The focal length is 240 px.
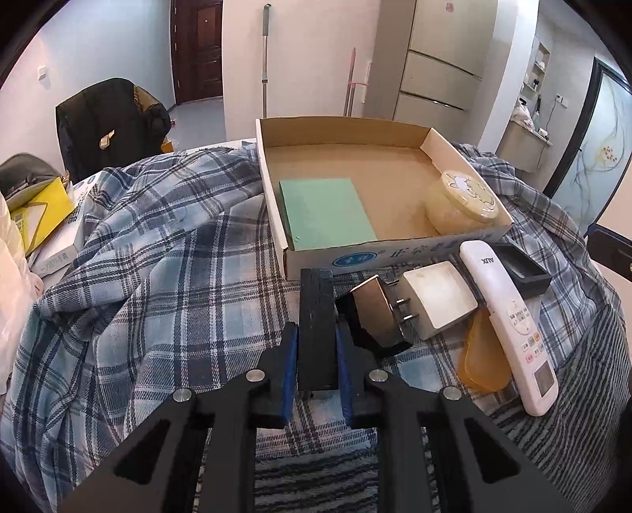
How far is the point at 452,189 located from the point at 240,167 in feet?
0.694

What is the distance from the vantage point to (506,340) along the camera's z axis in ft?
0.384

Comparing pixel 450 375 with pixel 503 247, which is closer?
pixel 450 375

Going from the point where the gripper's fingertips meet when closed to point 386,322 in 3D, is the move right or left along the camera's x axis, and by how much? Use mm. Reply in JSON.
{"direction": "right", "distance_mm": 38}

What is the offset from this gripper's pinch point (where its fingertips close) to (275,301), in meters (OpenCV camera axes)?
(-0.027, -0.011, 0.029)

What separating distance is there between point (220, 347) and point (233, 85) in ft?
5.269

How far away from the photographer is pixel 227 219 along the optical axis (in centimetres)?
18.7

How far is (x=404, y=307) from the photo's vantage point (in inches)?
6.24

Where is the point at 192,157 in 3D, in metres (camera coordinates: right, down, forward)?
(-0.134, -0.118, 0.220)

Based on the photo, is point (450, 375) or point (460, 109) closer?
point (450, 375)

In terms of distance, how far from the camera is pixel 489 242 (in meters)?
0.201

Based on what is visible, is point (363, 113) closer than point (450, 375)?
No

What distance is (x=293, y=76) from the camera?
3.813ft

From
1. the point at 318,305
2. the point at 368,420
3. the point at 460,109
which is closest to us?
the point at 368,420

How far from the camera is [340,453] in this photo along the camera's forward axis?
3.87 inches

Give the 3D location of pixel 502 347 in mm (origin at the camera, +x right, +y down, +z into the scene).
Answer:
(128, 56, 123)

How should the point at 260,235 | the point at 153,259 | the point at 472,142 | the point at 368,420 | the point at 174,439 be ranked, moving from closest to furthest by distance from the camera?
the point at 174,439, the point at 368,420, the point at 153,259, the point at 260,235, the point at 472,142

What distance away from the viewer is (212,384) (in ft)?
0.392

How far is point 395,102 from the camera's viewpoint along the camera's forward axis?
3.344 ft

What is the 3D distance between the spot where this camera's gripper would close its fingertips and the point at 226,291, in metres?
0.071

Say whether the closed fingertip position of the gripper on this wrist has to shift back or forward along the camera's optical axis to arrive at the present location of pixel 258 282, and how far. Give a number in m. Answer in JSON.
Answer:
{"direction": "forward", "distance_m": 0.037}

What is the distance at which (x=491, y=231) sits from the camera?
0.186 m

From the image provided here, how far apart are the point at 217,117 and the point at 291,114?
163.8cm

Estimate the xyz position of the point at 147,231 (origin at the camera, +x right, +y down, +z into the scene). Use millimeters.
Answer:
(-137, -29, 163)

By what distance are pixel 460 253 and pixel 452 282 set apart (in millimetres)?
25

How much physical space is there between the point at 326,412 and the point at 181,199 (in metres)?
0.203

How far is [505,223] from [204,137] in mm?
2510
